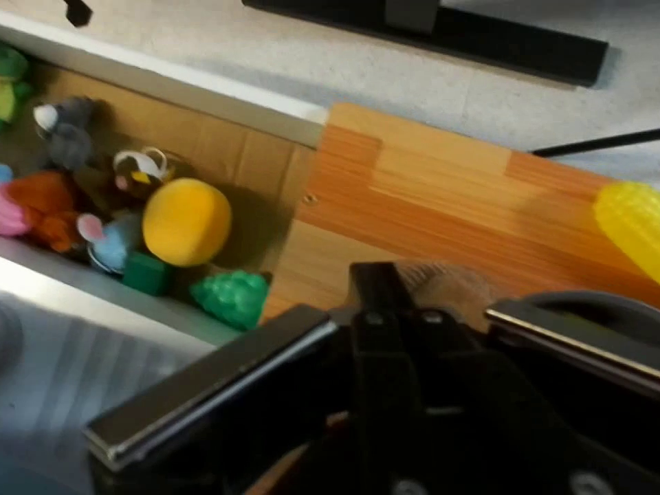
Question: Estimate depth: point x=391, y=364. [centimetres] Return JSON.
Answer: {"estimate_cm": 10.1}

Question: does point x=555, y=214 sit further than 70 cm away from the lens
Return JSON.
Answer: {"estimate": false}

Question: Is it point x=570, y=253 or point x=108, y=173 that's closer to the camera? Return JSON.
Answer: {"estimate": "point x=570, y=253"}

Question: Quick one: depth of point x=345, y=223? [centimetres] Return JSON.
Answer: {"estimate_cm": 31.0}

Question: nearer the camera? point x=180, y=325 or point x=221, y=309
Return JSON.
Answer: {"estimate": "point x=180, y=325"}

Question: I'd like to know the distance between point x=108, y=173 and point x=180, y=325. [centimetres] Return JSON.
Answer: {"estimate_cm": 14.4}

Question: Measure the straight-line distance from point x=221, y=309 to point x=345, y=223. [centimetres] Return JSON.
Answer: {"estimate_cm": 13.8}

